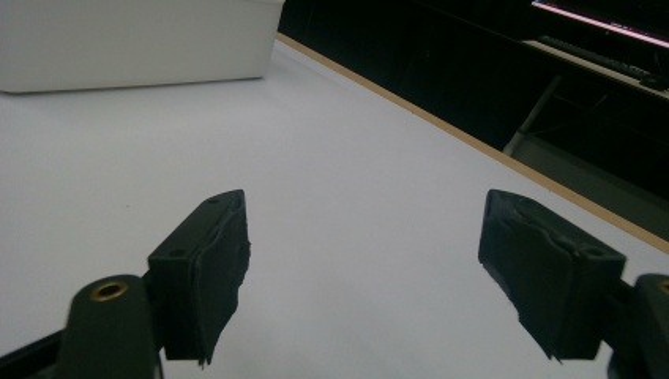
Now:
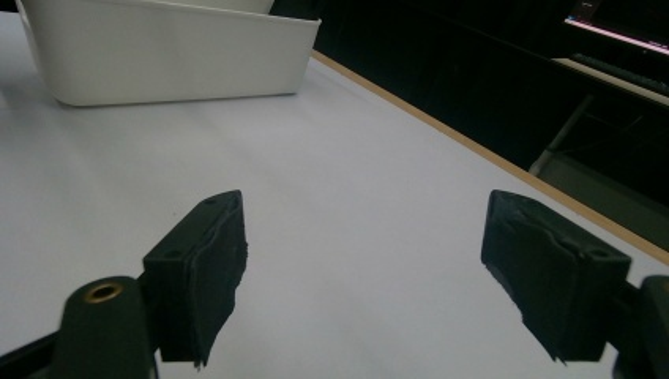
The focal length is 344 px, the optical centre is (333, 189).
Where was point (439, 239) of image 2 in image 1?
[416, 220]
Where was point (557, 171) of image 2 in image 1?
[528, 151]
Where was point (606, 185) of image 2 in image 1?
[575, 164]
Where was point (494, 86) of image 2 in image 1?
[466, 69]
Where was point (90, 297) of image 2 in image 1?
on the gripper
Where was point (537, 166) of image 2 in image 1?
[510, 148]
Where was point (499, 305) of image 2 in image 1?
[478, 284]
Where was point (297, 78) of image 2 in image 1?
[264, 61]
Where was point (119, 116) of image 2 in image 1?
[66, 104]
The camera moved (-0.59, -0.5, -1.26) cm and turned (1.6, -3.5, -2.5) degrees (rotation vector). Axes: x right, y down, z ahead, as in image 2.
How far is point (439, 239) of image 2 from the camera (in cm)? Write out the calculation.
Same point in image 1: (416, 220)
Lens distortion: small
With the camera's turn undone = (416, 220) rotated by (-1.6, 3.5, 2.5) degrees = (437, 234)
Shift in y = 234 - 239 = -5 px, too small to triangulate
Depth ~ 29.0 cm
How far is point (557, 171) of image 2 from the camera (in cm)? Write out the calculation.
Same point in image 1: (528, 151)
Lens distortion: small
With the camera's turn undone = (528, 151) rotated by (-1.6, 3.5, 2.5) degrees = (558, 169)
Shift in y = 169 - 171 = -2 px, too small to triangulate
Depth ~ 158.8 cm
